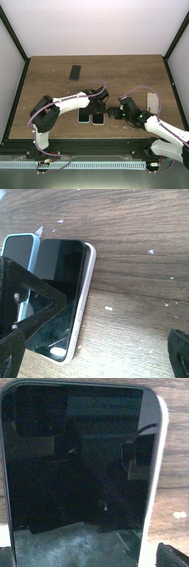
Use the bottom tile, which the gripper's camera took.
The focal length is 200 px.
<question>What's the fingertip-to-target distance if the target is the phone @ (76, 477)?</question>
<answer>Something like 1.5 inches.</answer>
